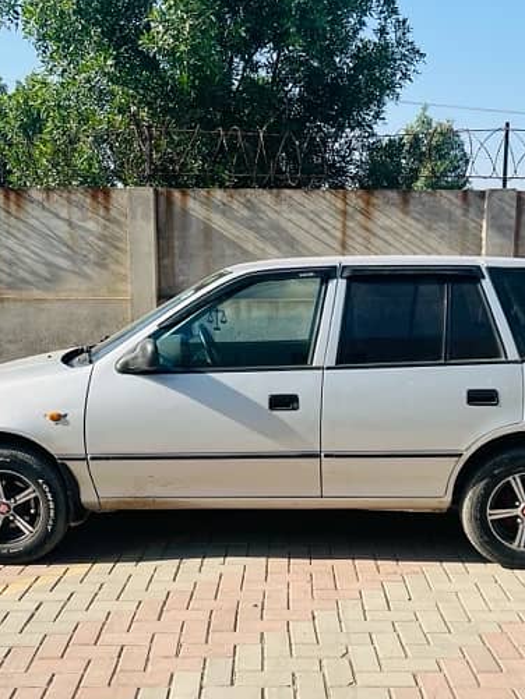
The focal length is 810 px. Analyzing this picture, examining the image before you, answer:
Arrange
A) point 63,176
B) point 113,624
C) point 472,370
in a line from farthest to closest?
point 63,176 → point 472,370 → point 113,624

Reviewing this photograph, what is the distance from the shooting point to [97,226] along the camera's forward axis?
397 inches

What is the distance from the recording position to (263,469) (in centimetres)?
470

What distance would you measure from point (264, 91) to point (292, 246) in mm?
5621

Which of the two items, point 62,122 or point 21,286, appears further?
point 62,122

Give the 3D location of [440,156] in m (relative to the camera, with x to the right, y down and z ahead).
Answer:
(2.28, -2.45, 10.66)

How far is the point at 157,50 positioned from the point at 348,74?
4.07 meters

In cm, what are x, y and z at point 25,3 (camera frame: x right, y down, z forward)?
(-403, -587, 1452)

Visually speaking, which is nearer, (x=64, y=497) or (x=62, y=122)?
(x=64, y=497)

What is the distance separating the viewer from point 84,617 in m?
4.02

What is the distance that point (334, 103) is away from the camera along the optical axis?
15835 mm

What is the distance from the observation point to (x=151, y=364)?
4.66 meters

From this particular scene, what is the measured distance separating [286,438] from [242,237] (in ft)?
18.8

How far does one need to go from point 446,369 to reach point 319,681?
6.74 ft

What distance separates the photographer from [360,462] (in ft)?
15.4

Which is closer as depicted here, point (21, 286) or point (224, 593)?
point (224, 593)

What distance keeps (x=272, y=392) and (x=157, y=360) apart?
2.26 ft

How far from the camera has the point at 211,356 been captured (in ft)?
15.8

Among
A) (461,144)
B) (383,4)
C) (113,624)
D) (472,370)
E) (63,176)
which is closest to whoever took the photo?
(113,624)

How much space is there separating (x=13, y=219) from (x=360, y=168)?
15.1 ft

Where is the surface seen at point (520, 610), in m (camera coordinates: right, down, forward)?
(1.33, 1.35, 4.10)

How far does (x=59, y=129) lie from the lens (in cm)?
1386

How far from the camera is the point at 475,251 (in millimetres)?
10241
